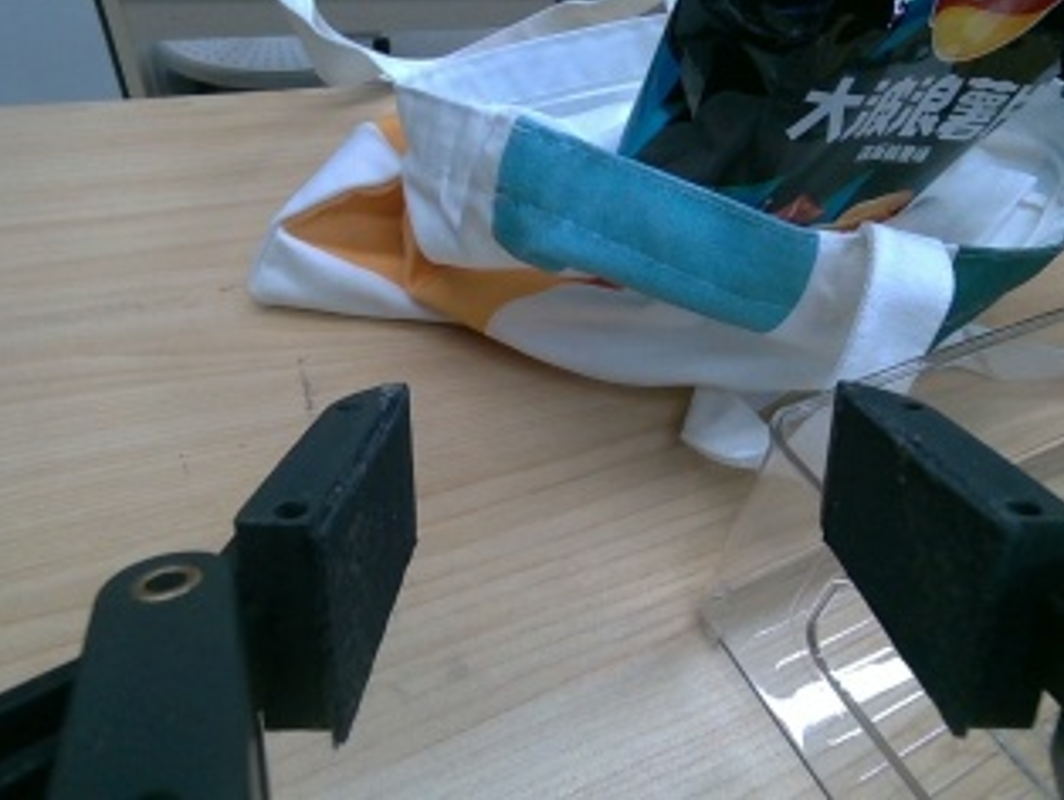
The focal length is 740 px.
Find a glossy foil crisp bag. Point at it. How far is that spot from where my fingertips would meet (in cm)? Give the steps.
Where the fingertips would meet: at (609, 442), depth ≈ 11.4 cm
Glossy foil crisp bag: at (821, 89), depth ≈ 21.6 cm
Ahead = object depth − fingertip depth = 21.6 − 11.4 = 10.2 cm
Right of the fingertips ≈ 7.2 cm
Down from the fingertips ≈ -9.7 cm
Straight-line distance = √(ahead² + right² + down²) = √(10.2² + 7.2² + (-9.7)²) = 15.8 cm
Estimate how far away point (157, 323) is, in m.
0.290
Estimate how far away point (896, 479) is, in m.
0.086
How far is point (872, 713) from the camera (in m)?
0.206
